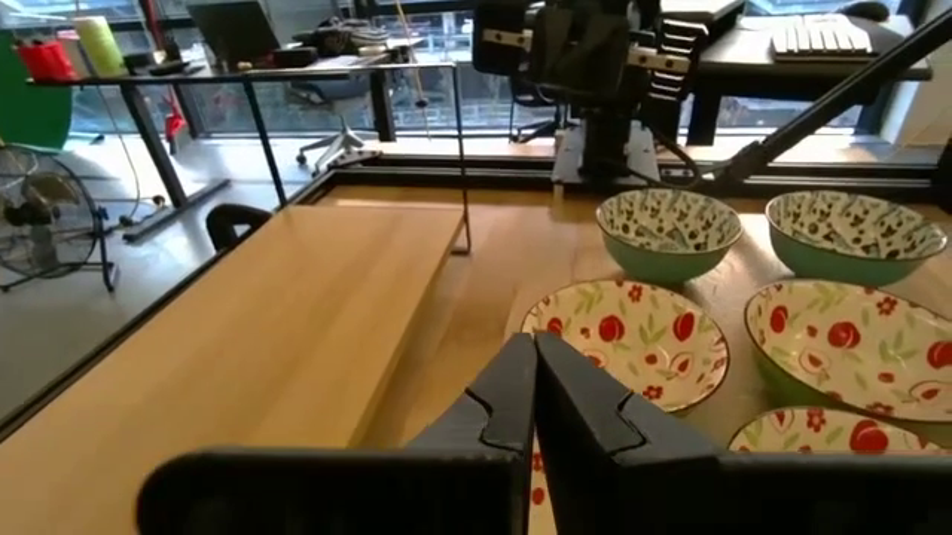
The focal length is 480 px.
<question>What is the projected distance from the fingertips to the green-patterned bowl at (808, 430) along the approach direction? Round it. Answer in a sentence.</question>
<answer>Projected onto the approach axis, the distance from the fingertips to the green-patterned bowl at (808, 430) comes to 4 inches.</answer>
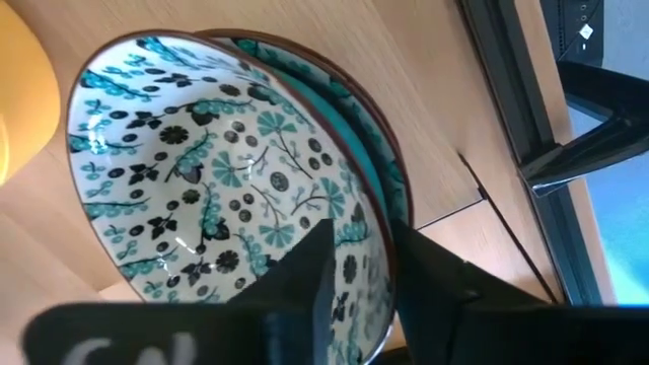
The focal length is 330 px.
<question>What is the projected distance from the fingertips to the plain yellow mini bowl at (30, 101) along the approach direction? Round it. Answer in a sentence.</question>
<answer>Projected onto the approach axis, the distance from the fingertips to the plain yellow mini bowl at (30, 101) comes to 3 inches.</answer>
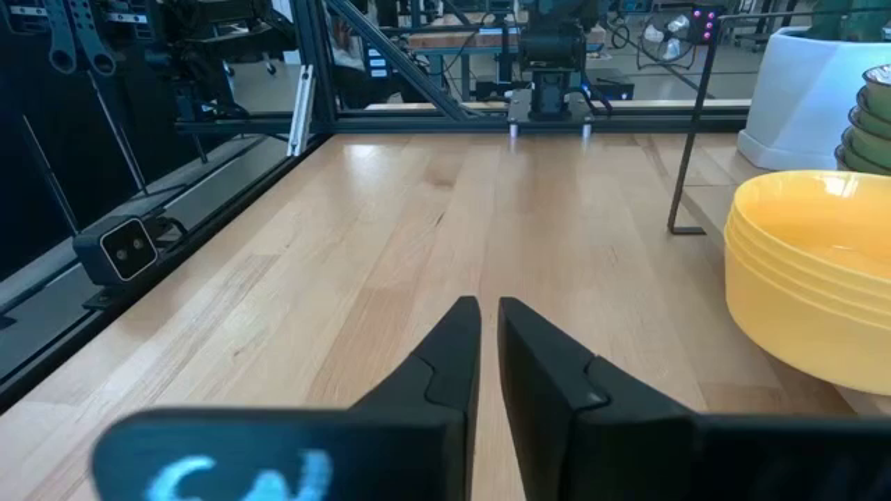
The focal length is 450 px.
<question>What is the projected distance from the fingertips to the green-patterned bowl at (865, 113) along the approach direction? Round it. Answer in a sentence.</question>
<answer>Projected onto the approach axis, the distance from the fingertips to the green-patterned bowl at (865, 113) comes to 8 inches.</answer>
